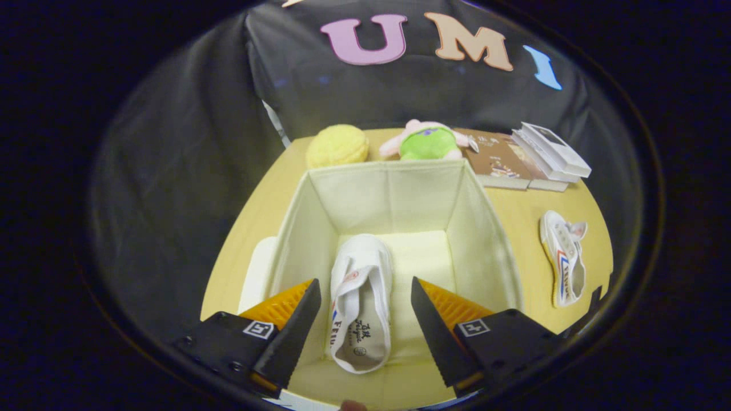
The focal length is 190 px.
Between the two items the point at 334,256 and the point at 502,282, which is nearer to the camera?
the point at 502,282

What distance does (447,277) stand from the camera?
255 millimetres

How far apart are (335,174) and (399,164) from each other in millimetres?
78

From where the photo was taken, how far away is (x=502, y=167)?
0.374 m

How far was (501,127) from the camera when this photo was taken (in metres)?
0.613

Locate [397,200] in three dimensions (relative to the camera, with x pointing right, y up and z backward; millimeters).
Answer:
(38, 19, -252)

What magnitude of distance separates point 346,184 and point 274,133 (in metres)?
0.707

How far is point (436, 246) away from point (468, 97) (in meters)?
0.721

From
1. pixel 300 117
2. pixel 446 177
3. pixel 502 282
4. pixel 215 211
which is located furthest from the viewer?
pixel 300 117

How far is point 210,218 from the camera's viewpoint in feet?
1.520

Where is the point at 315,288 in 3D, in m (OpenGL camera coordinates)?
(-0.043, -0.069, -0.133)

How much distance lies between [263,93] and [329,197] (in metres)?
0.757

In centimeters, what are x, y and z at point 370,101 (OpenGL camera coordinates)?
(0.3, 51.3, -63.2)

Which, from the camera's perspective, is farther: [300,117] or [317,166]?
[300,117]

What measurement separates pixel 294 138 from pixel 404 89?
557 mm

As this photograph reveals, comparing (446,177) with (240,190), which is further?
(240,190)

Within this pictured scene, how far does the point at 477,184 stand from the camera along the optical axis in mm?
175

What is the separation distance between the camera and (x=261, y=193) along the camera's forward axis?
1.676 ft

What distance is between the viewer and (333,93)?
599 mm

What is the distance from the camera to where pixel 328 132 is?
451mm

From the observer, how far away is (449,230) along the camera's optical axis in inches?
11.46

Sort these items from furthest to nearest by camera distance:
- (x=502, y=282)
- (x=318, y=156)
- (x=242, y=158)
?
(x=242, y=158)
(x=318, y=156)
(x=502, y=282)

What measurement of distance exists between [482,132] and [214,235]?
102.3 centimetres
